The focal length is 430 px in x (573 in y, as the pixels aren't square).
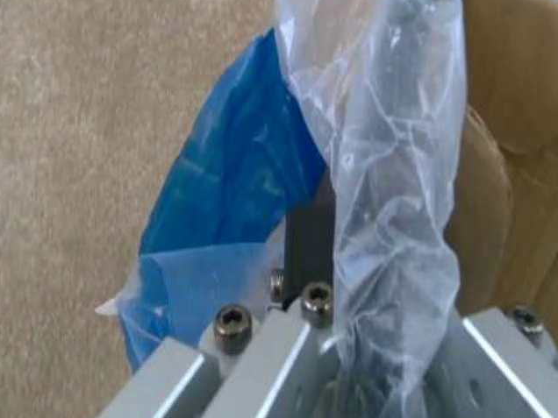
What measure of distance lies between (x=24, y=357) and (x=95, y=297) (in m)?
0.065

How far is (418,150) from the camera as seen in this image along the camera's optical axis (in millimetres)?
95

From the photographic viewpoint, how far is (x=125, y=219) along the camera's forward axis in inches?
16.22

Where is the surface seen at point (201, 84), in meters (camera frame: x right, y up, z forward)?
(-0.083, 0.100, 0.463)

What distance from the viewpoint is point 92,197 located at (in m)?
0.414

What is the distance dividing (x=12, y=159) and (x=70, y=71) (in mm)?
87

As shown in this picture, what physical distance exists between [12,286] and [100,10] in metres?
0.235

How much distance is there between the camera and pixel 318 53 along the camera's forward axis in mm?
122

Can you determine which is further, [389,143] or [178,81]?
[178,81]

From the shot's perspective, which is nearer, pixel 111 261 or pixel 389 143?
pixel 389 143

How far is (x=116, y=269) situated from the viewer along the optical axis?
0.399 m

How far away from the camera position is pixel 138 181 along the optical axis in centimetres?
42.4

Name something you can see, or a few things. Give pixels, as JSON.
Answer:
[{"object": "crinkly clear liner", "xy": [383, 142]}]

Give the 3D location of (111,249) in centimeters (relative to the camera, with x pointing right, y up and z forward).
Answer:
(-15.3, -2.8, 40.4)

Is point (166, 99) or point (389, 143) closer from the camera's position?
point (389, 143)

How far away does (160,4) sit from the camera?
486mm

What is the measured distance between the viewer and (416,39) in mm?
97

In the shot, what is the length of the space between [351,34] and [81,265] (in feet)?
1.155
